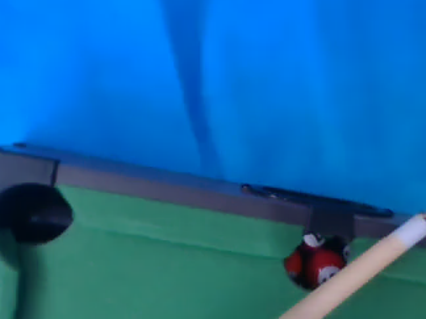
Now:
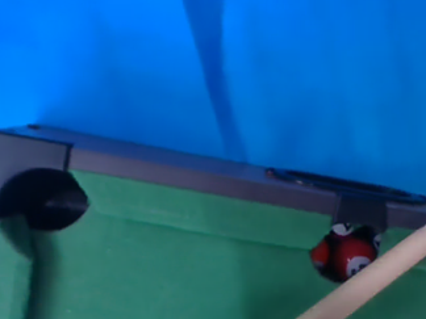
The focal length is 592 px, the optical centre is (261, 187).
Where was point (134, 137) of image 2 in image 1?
[116, 155]
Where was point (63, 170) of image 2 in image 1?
[50, 185]
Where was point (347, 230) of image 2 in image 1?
[319, 242]
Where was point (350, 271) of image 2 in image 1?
[321, 279]
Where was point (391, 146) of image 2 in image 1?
[358, 162]
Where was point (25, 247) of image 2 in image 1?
[12, 259]
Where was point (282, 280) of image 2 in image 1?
[257, 288]
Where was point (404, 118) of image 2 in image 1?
[370, 137]
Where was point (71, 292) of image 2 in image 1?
[56, 302]
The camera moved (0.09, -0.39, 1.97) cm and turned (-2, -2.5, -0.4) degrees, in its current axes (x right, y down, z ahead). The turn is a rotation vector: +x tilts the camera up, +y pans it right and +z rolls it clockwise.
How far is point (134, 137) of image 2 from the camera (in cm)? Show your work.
Match in image 1: (116, 155)
Lens distortion: small
With the camera's turn undone = (116, 155) rotated by (2, 2.5, 0.4) degrees = (143, 134)
Parallax in x = 143 − 134 = 9 px, too small to triangulate
Depth by eye ≈ 33.2 cm
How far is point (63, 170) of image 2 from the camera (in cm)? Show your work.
Match in image 1: (50, 185)
Lens distortion: small
With the camera's turn undone = (50, 185) rotated by (2, 2.5, 0.4) degrees = (79, 163)
Parallax in x = 79 − 63 = 16 px
Pixels from centre = 79 − 261 = -182 px
Depth = (focal length × move right − pixels from centre × move ahead) / parallax = (592 × 0.09 − (-182) × 1.97) / 16 = (53.28 − (-358.54)) / 16 = 411.82 / 16 = 25.7 cm
